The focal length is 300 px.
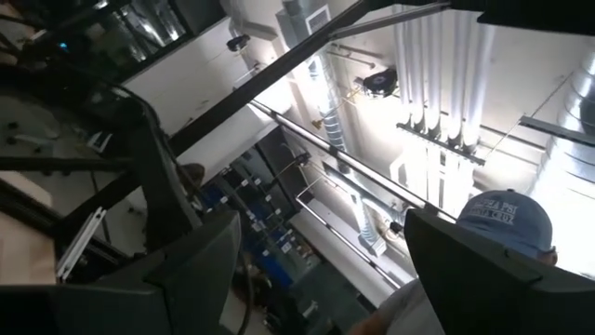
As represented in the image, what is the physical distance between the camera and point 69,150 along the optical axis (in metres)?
3.576

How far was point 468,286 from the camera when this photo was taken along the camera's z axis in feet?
0.241

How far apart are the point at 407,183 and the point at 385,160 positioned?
0.751 meters

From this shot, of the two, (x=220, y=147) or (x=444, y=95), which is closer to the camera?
(x=444, y=95)

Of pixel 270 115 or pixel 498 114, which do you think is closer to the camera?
pixel 498 114

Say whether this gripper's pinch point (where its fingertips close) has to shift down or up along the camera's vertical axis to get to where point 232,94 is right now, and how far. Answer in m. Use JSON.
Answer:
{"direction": "up", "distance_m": 0.219}

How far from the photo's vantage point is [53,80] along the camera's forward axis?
36.8 centimetres

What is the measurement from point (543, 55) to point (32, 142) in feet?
15.177

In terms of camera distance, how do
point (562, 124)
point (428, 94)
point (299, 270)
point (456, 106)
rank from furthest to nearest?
point (299, 270) → point (428, 94) → point (456, 106) → point (562, 124)

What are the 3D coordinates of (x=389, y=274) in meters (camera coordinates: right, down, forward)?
(1.647, 1.895, 5.525)

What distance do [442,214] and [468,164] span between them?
0.718 meters

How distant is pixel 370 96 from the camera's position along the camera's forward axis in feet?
11.733

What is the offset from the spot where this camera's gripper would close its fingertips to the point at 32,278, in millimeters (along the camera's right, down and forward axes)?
(-467, 165, 400)

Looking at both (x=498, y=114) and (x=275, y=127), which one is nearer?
(x=498, y=114)

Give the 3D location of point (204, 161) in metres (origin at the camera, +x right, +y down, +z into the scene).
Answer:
(-1.582, -0.157, 4.995)

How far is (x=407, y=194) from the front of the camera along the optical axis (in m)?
3.627

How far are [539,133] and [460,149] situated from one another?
0.578 m

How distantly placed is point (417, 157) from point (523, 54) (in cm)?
141.3

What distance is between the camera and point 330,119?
4.313 meters

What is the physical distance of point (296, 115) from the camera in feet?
17.845

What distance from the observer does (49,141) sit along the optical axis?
3385 millimetres

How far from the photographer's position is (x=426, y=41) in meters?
2.161

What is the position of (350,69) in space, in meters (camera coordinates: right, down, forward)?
(0.648, -1.304, 3.864)

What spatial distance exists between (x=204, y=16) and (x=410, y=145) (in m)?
4.058

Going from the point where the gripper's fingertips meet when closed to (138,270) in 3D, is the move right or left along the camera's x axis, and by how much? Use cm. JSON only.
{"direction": "left", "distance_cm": 4.4}

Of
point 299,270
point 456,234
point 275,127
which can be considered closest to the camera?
point 456,234

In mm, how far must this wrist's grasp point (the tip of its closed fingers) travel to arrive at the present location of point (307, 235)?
5832
